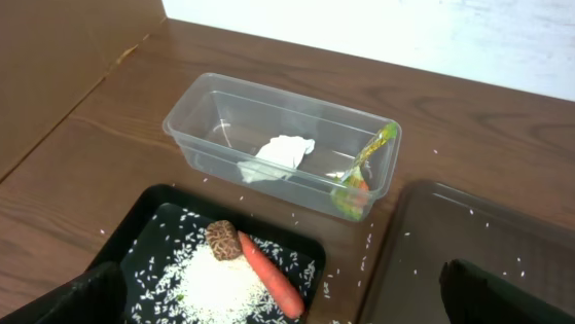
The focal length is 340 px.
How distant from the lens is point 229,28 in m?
0.764

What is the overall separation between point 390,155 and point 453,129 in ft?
0.730

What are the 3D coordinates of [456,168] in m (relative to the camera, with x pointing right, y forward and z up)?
(0.271, 0.537, -0.010)

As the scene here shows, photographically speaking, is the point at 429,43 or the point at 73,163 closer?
the point at 73,163

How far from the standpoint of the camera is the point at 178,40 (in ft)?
2.453

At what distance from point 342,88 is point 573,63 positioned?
0.397 metres

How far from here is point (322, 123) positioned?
52.1cm

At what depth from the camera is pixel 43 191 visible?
0.517m

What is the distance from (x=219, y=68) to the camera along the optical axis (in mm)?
688

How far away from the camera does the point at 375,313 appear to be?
41.1 centimetres

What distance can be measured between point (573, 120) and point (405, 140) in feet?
1.025

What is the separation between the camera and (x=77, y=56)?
60.7cm

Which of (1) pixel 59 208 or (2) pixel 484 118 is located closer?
(1) pixel 59 208

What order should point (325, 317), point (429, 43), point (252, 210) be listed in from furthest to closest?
point (429, 43), point (252, 210), point (325, 317)

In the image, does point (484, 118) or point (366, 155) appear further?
point (484, 118)

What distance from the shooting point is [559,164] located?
21.28 inches

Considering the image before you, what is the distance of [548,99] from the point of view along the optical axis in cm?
62.7

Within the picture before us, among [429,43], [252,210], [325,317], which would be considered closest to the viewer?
[325,317]

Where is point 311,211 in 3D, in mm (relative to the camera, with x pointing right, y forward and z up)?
(35, 493, -73)

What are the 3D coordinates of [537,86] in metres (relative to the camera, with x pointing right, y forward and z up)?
(0.472, 0.626, 0.142)

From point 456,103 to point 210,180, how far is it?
46.8 centimetres

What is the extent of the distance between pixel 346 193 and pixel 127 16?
595 mm

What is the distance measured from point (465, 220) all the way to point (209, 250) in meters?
0.366
